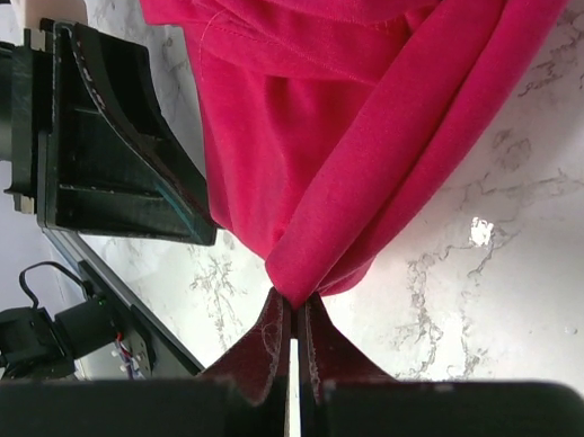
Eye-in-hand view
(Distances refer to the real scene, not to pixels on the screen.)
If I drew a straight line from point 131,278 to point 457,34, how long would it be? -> About 0.450 meters
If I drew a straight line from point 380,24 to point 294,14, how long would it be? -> About 0.030 meters
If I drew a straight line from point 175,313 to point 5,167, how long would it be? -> About 0.479 meters
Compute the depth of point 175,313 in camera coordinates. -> About 0.421 meters
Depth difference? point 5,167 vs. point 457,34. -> About 0.592 meters
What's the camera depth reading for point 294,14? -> About 0.151 meters
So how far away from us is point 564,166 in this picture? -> About 0.128 meters
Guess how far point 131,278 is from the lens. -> About 0.490 meters
